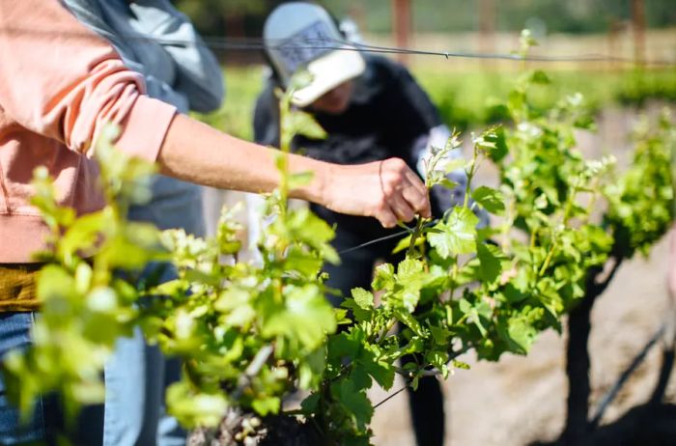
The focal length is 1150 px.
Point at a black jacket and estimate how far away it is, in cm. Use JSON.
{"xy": [362, 129], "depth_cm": 277.2}
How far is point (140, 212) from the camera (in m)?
2.104
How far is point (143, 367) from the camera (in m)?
2.087
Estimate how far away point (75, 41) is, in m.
1.487
